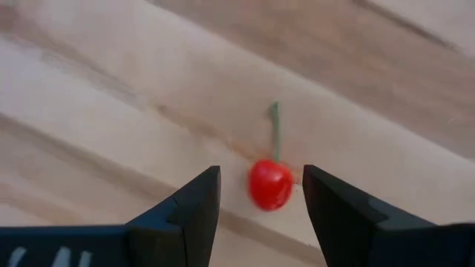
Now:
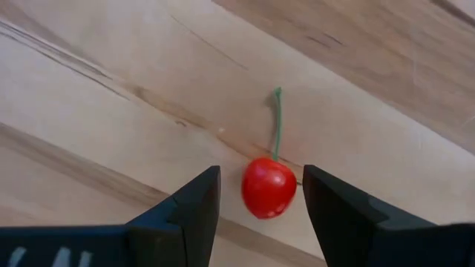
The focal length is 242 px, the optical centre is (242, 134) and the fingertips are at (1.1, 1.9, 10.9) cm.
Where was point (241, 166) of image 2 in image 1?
[246, 167]
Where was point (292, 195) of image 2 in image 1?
[291, 190]
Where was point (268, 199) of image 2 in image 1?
[270, 194]
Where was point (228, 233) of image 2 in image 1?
[235, 225]
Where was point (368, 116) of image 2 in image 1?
[358, 124]
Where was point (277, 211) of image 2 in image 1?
[279, 204]
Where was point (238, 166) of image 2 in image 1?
[243, 167]
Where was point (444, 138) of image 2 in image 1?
[428, 140]
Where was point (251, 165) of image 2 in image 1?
[255, 166]
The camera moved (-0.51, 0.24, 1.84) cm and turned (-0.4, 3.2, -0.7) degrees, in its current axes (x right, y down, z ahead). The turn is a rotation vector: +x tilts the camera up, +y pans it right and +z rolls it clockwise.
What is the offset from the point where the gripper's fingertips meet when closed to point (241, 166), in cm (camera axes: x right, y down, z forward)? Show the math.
In image 1: (246, 167)
Lens distortion: small
With the camera's turn undone = (246, 167) rotated by (0.4, -3.2, 0.7) degrees = (232, 165)
Shift in x = 232 - 241 = -9 px, too small to triangulate
Depth by eye ~ 11.3 cm
Right of the camera = (x - centre x) * depth / focal length = (241 - 242) * 11.3 / 242 = 0.0 cm
Down from the camera = (y - centre y) * depth / focal length = (166 - 134) * 11.3 / 242 = 1.5 cm
Offset = (right, down, depth) - fingertips = (0.0, 1.5, 11.3) - (1.1, 1.9, 10.9) = (-1.1, -0.4, 0.4) cm
Would the fingertips close on that exact spot? yes
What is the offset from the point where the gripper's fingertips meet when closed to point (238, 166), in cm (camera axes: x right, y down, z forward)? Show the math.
In image 1: (243, 167)
Lens distortion: small
With the camera's turn undone = (243, 167) rotated by (0.4, -3.2, 0.7) degrees = (229, 165)
Shift in x = 229 - 238 = -9 px, too small to triangulate
Depth by eye ~ 11.3 cm
Right of the camera = (x - centre x) * depth / focal length = (238 - 242) * 11.3 / 242 = -0.2 cm
Down from the camera = (y - centre y) * depth / focal length = (166 - 134) * 11.3 / 242 = 1.5 cm
Offset = (right, down, depth) - fingertips = (-0.2, 1.5, 11.3) - (1.1, 1.9, 10.9) = (-1.3, -0.4, 0.4) cm
Would the fingertips close on that exact spot? yes
